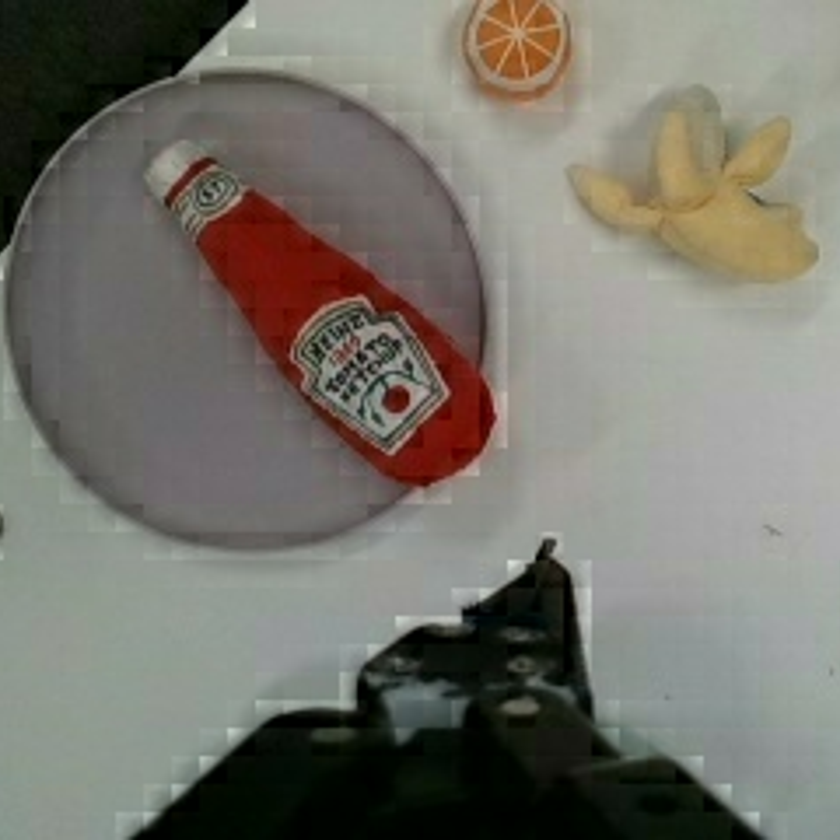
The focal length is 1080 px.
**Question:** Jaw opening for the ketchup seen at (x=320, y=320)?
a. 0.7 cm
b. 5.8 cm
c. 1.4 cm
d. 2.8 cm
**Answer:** b. 5.8 cm

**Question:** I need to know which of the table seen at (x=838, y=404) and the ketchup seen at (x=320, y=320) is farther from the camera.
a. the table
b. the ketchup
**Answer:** a. the table

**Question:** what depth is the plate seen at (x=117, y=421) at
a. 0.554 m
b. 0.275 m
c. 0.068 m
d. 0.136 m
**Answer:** a. 0.554 m

